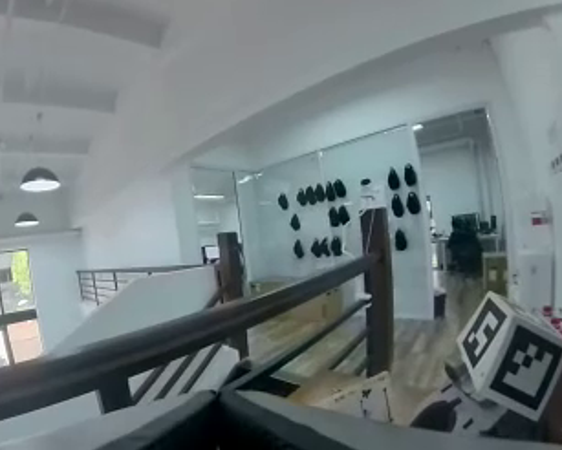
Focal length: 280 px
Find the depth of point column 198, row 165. 3731 millimeters.
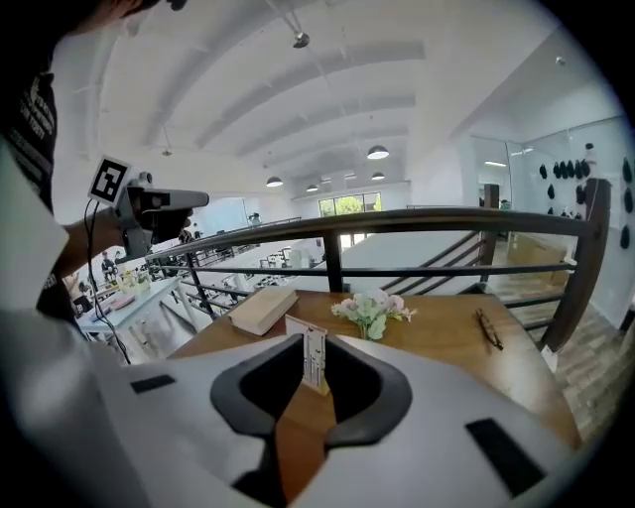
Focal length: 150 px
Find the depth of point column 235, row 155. 4090 millimeters.
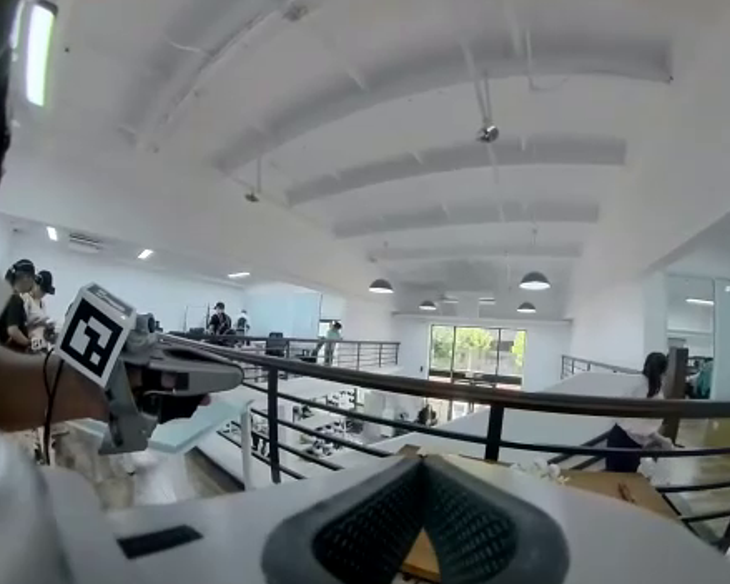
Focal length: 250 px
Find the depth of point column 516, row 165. 2860 millimeters.
